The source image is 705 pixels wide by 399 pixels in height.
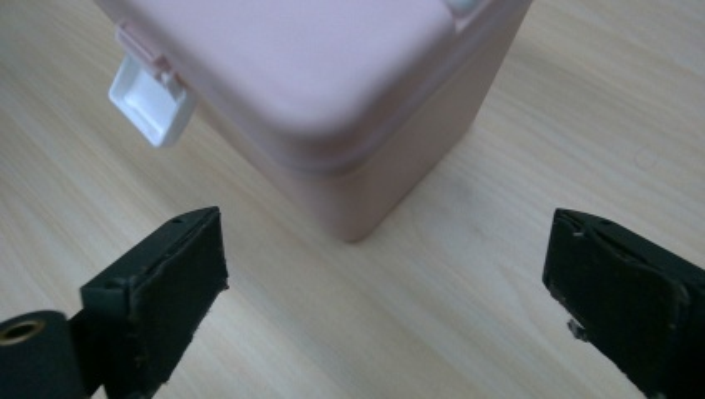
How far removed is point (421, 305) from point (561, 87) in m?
0.203

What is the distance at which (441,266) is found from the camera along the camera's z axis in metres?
0.240

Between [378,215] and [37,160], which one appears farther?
[37,160]

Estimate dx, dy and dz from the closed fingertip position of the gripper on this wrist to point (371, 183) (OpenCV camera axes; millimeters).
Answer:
(0, -13, 49)

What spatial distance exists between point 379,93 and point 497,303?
0.572 feet

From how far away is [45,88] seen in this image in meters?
0.316

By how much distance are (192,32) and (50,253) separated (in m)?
0.240

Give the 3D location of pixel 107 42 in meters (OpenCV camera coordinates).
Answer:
(-0.225, -0.144, 0.330)

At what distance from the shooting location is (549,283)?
9.1 centimetres

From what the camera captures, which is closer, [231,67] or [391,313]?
[231,67]

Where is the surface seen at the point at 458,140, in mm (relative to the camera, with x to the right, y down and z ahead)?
(78, -43, 264)

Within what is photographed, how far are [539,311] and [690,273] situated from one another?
18.3cm

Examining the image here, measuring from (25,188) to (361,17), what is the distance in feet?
1.027

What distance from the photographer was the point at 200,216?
0.278ft

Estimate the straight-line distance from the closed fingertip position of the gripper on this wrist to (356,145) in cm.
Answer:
2.7

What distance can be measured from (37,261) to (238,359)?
17.0 centimetres

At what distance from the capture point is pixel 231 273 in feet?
0.813

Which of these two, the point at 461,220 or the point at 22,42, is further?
the point at 22,42

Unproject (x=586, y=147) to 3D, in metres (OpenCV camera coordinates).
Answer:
(0.172, -0.038, 0.263)

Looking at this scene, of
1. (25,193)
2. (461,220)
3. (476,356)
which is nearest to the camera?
(476,356)

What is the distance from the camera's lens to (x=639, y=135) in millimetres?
264

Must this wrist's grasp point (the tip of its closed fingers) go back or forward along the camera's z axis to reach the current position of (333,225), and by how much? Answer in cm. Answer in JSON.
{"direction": "forward", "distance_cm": 9.5}

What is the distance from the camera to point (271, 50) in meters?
0.114

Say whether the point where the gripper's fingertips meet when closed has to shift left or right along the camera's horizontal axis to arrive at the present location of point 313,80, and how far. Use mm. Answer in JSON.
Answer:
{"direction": "left", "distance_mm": 20}

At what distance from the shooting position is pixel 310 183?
139mm

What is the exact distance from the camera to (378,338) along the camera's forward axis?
22.7cm

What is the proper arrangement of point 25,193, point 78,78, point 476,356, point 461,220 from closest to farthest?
point 476,356, point 461,220, point 25,193, point 78,78
